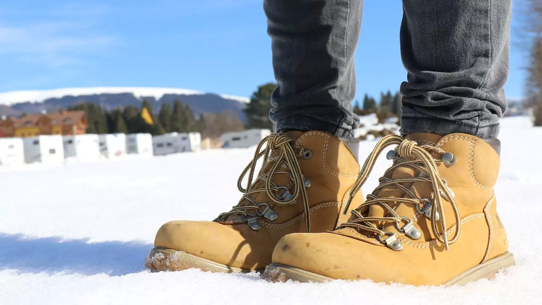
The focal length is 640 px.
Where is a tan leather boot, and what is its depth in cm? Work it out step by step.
Position in the image: (411, 220)
Opposite edges: (272, 278), (496, 178)
Span in pixels = √((496 − 272)² + (278 − 178)²) = 245 px
Real span ≈ 26.5 cm
Depth = focal length × real span / span in pixels = 640 × 26.5 / 245 = 69.2 cm
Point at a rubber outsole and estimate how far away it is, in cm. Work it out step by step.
Position in the image: (457, 280)
Opposite edges: (261, 275), (513, 264)
Span in pixels = √((513 − 261)² + (275 − 264)²) = 252 px
Real span ≈ 26.9 cm
Depth = focal length × real span / span in pixels = 640 × 26.9 / 252 = 68.3 cm
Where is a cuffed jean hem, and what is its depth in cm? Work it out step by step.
Position in the image: (446, 127)
Opposite edges: (402, 123), (498, 131)
Span in pixels = √((498 − 402)² + (131 − 123)²) = 96 px
Real span ≈ 11.0 cm
Depth = focal length × real span / span in pixels = 640 × 11.0 / 96 = 73.3 cm
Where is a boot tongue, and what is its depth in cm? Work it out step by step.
Position in the image: (413, 187)
Opposite edges: (384, 230), (431, 133)
Span in pixels = √((431 − 384)² + (230 − 133)²) = 108 px
Real span ≈ 11.9 cm
Depth = focal length × real span / span in pixels = 640 × 11.9 / 108 = 70.5 cm
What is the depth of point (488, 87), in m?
0.733
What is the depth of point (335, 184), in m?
0.812
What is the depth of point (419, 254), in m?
0.673
